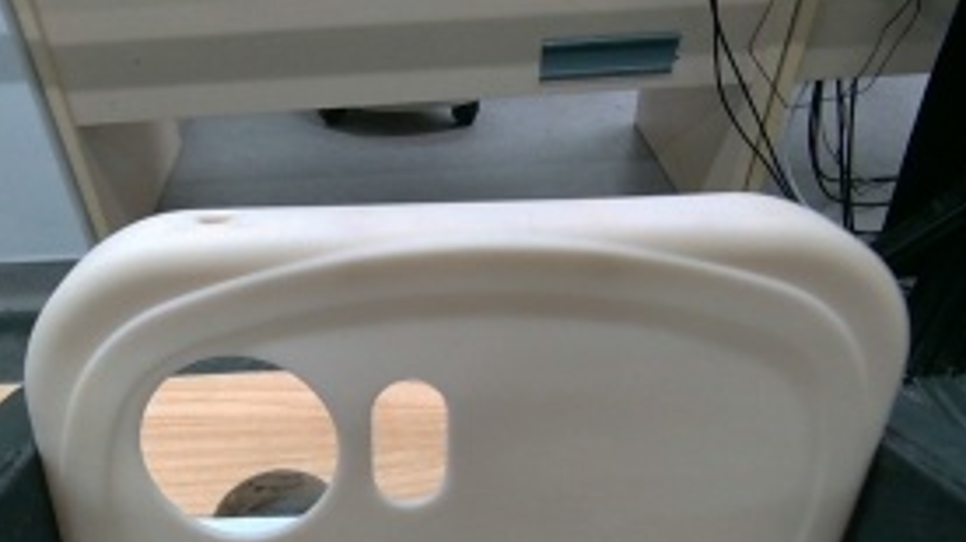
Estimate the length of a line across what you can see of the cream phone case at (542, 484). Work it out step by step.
Actual size ≈ 8.1 cm
Edge pixels: (50, 484), (859, 484)
Apparent size = 859 - 50 = 809 px
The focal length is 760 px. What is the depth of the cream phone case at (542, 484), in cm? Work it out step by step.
Depth = focal length · actual size / apparent size = 760 · 8.1 / 809 = 7.6 cm
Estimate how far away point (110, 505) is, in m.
0.076
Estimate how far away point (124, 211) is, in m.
1.524
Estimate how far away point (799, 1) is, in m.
1.139
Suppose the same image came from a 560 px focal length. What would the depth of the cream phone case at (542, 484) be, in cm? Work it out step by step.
Depth = focal length · actual size / apparent size = 560 · 8.1 / 809 = 5.6 cm
